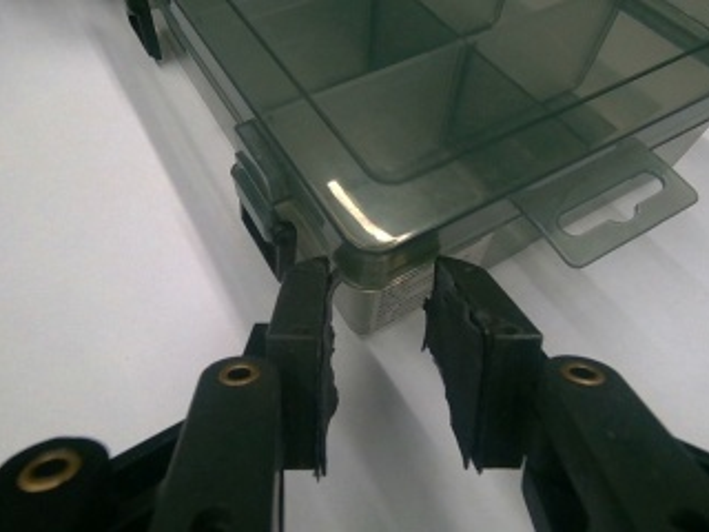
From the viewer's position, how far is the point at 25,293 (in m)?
0.134

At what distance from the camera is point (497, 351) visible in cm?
7.0

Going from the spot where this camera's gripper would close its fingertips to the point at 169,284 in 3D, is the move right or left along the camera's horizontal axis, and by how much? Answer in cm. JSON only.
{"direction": "left", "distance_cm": 5.9}

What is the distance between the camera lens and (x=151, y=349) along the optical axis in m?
0.127

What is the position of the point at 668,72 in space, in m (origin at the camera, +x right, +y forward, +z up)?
(0.082, 0.128, 0.051)

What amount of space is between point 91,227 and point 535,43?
143mm

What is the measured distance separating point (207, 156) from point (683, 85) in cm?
14.2

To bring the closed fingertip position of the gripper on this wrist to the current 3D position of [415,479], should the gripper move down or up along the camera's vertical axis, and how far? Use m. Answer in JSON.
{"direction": "down", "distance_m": 0.044}

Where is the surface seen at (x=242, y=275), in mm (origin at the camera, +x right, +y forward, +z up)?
(-33, 140, -3)

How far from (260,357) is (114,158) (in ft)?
0.401

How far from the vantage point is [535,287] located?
14.3 centimetres

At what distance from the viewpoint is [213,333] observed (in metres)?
0.130

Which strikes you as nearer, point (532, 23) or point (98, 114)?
point (532, 23)

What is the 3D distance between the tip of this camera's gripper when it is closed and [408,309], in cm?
2.1

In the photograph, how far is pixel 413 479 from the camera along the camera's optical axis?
0.372 feet

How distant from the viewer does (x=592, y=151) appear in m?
0.112

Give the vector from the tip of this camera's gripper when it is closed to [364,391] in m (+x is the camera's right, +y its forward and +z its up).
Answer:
(-0.003, 0.011, -0.026)

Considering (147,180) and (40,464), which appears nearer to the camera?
(40,464)

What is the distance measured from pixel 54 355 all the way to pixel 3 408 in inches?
0.65

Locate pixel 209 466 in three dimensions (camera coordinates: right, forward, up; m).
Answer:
(-0.016, 0.051, -0.021)

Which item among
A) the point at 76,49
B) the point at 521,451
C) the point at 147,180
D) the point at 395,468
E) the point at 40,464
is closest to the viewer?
the point at 40,464

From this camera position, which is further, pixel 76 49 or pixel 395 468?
pixel 76 49

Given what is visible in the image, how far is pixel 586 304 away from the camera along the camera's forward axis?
0.460 feet

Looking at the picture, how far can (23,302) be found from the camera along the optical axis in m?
0.132

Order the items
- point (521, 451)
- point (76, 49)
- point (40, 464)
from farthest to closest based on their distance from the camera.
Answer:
point (76, 49)
point (521, 451)
point (40, 464)

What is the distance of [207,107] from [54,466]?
0.150m

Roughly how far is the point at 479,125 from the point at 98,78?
15.3 cm
